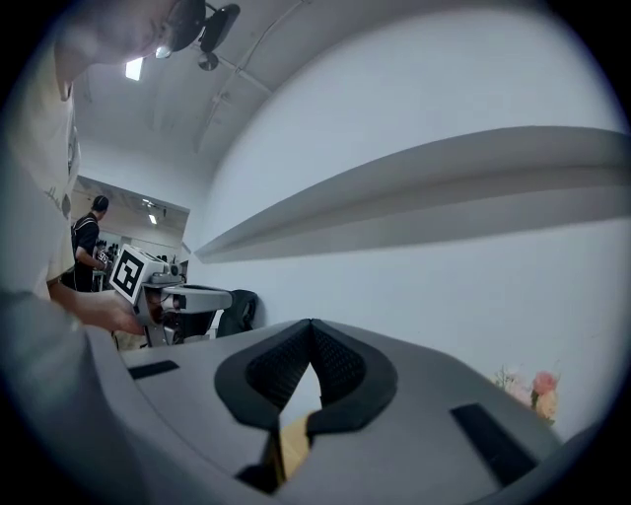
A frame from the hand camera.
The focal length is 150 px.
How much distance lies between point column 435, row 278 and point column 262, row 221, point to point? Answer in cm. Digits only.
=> 67.2
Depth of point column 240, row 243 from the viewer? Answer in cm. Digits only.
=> 104.1
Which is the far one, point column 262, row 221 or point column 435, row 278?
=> point column 262, row 221
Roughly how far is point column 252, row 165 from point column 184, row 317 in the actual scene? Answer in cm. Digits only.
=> 85.7
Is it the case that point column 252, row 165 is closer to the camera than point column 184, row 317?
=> no
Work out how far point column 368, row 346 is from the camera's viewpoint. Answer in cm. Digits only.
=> 6.5
